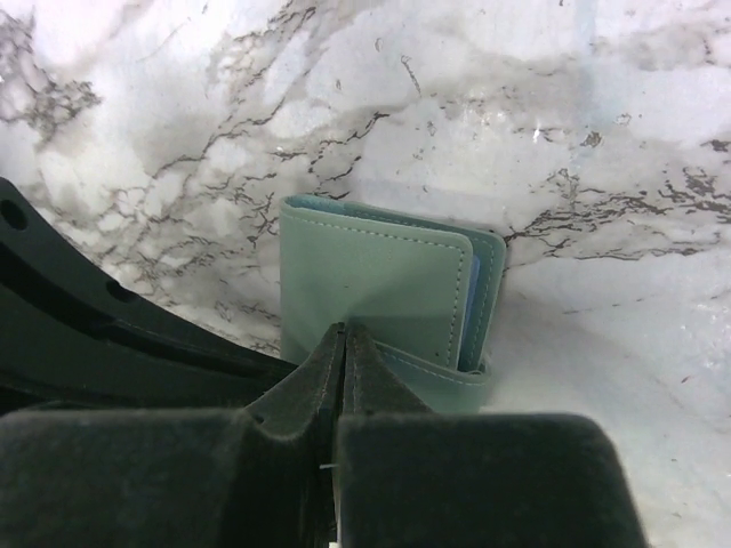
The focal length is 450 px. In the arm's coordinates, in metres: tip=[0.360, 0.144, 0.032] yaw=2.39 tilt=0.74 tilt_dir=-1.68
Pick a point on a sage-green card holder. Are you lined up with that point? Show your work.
Sage-green card holder: at (415, 279)
Spot straight below the gripper: (381, 314)
Gap right in the picture ≈ 0.021 m
Gap up in the picture ≈ 0.023 m
Picture right, in the arm's axes = (cos(yaw), sin(yaw)) = (cos(2.39), sin(2.39)) = (-0.731, 0.683)
Picture up, in the arm's axes = (-sin(yaw), cos(yaw)) = (-0.683, -0.731)
Move = gap right * picture right + gap up * picture up = 0.021 * (-0.731, 0.683) + 0.023 * (-0.683, -0.731) = (-0.031, -0.002) m
Goal = tip + move = (0.360, 0.144) + (-0.031, -0.002) = (0.329, 0.142) m
Distance to move = sqrt((-0.031)^2 + (-0.002)^2) = 0.031 m
Lined up (within 0.02 m)? 0.031 >= 0.02, so no
